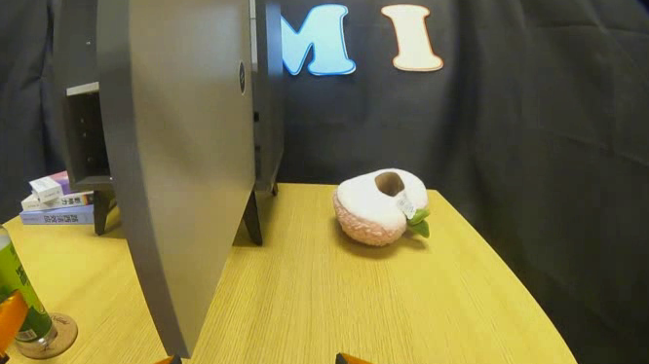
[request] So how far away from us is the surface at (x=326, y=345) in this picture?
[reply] approximately 11.6 inches
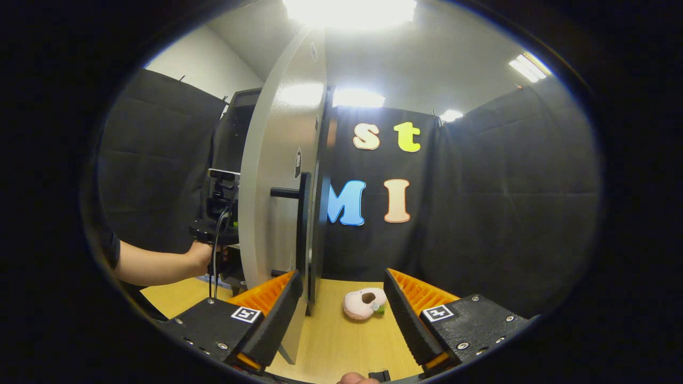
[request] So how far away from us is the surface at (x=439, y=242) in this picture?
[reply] approximately 31.0 inches
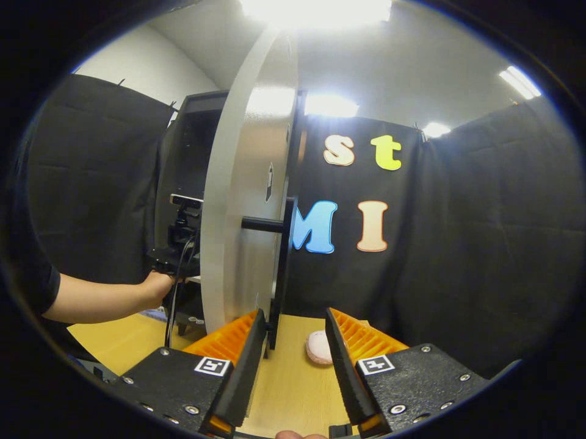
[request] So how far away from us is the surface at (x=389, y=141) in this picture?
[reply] approximately 40.0 inches
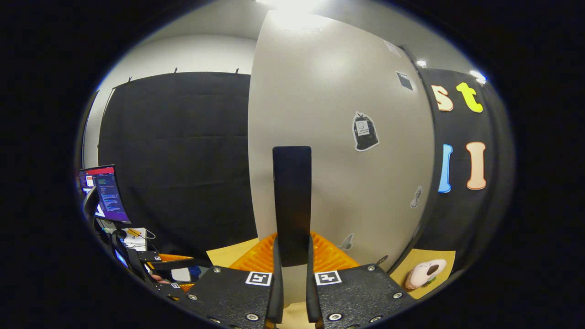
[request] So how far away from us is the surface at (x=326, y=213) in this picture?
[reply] approximately 5.7 inches
